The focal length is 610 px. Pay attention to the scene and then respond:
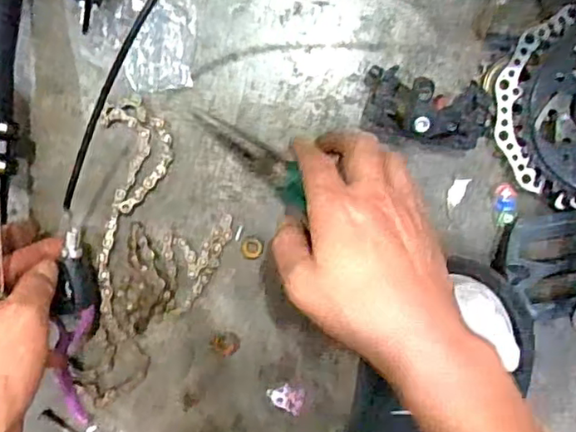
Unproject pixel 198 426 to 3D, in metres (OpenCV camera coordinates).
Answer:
(-0.071, 0.166, 0.478)

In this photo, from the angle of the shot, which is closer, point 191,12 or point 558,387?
point 191,12

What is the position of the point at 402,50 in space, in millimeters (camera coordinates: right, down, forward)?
(89, -128, 468)

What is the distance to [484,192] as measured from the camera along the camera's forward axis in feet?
1.556

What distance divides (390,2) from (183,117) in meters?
0.181

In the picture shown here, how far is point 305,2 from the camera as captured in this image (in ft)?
1.512

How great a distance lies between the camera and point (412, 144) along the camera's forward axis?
0.468 meters

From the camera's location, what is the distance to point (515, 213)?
46.8 centimetres

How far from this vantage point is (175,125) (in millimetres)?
466

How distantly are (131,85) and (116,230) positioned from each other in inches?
4.34

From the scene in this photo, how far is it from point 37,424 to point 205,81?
0.968 feet

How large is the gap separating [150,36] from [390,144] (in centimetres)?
19.7

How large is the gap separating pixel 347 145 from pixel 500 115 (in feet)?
0.466

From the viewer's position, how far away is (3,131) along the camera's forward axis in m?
0.400

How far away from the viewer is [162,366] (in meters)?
0.476

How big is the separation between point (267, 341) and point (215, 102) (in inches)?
7.48

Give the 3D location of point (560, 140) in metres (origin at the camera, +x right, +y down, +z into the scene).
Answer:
(0.205, -0.057, 0.456)

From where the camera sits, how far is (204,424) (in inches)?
18.82

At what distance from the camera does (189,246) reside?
0.465 metres
